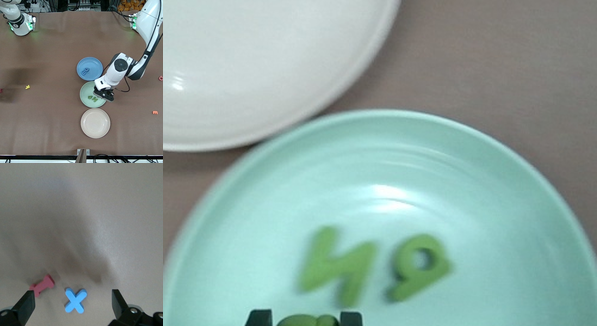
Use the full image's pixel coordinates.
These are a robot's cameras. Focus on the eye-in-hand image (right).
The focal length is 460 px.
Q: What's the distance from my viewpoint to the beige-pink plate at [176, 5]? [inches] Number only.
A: 8.7
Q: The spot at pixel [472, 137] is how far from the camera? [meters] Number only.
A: 0.219
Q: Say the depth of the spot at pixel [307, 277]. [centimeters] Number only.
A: 21.1
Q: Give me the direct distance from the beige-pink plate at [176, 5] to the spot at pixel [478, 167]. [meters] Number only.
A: 0.168
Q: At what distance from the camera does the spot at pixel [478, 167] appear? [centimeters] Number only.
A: 22.7
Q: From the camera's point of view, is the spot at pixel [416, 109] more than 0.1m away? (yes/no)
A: yes
